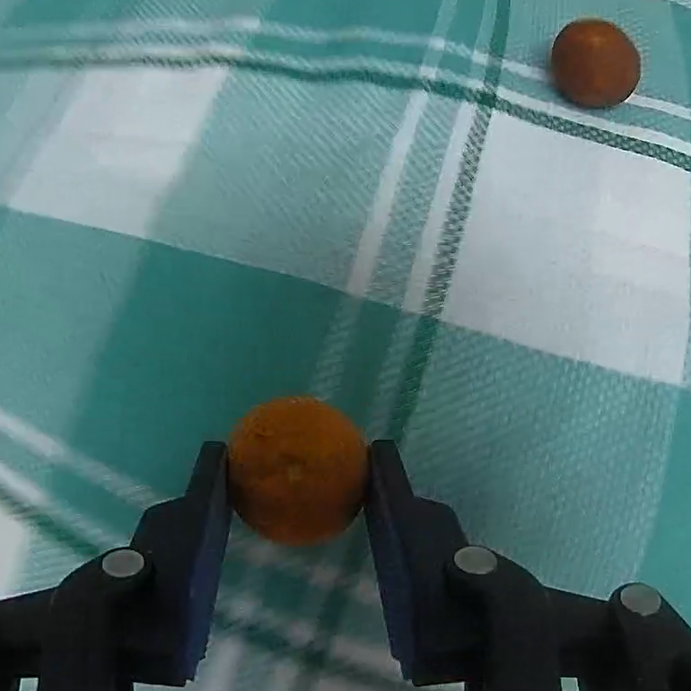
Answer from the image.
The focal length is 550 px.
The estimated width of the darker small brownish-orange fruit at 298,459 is 1.1in.
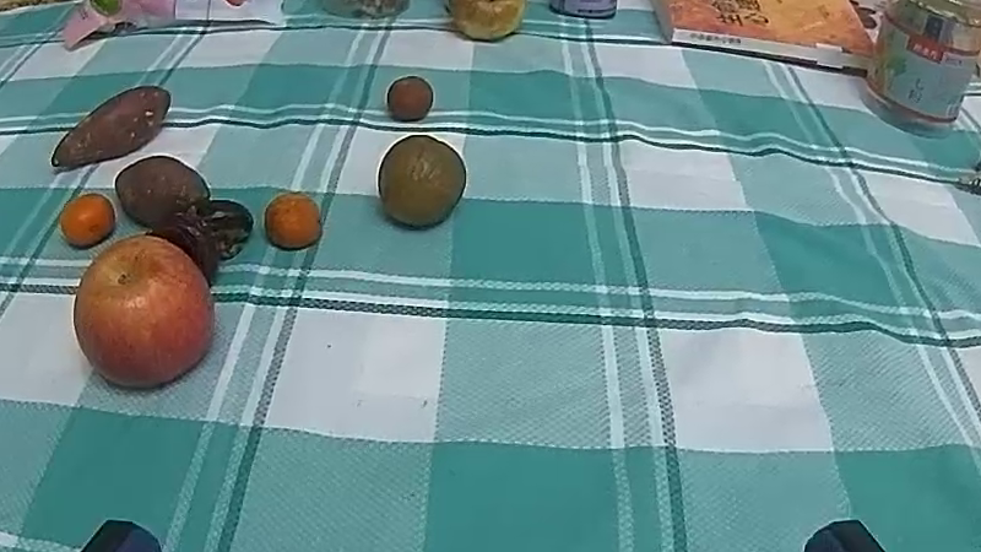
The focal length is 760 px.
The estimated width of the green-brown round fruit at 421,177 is 1.8in.
